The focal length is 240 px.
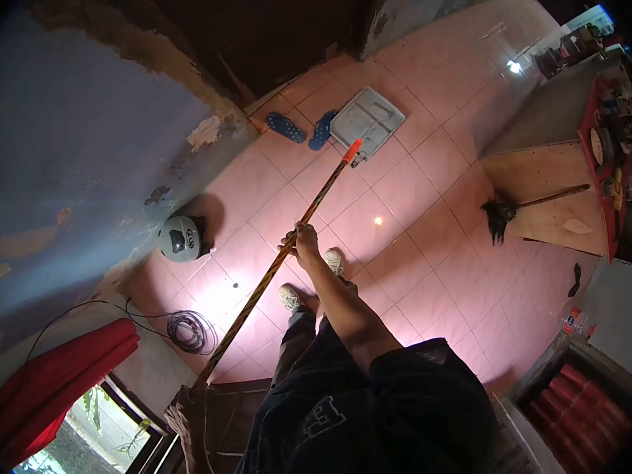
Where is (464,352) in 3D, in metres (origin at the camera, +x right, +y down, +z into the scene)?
(1.063, 0.817, 1.357)

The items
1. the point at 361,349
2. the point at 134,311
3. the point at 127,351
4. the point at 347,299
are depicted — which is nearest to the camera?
the point at 361,349

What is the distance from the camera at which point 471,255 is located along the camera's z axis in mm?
1273

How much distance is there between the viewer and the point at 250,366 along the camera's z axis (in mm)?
1339

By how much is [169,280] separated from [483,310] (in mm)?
2037

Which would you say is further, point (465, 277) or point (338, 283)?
point (465, 277)

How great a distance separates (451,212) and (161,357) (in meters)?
1.98

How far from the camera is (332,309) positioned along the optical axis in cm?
46.7

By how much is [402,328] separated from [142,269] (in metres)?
1.65

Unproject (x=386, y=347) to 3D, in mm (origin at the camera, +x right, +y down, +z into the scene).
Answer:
(117, 179, 357)

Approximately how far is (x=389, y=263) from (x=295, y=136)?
2.749 feet

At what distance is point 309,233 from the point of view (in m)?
0.62

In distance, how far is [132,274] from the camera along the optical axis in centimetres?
125.8

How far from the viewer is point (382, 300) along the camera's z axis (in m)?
1.28

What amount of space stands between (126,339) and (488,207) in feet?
7.29

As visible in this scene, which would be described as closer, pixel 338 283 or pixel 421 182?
pixel 338 283

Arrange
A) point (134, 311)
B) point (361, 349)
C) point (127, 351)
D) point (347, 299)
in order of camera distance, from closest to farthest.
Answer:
point (361, 349) < point (347, 299) < point (127, 351) < point (134, 311)

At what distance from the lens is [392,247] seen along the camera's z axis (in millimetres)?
1267

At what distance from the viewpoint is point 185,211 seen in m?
1.22

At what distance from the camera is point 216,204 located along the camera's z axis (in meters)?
1.22

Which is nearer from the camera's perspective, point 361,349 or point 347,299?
point 361,349

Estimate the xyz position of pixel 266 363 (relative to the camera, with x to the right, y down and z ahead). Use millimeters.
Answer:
(-295, 772, 1321)

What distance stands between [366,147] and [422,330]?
3.588 ft
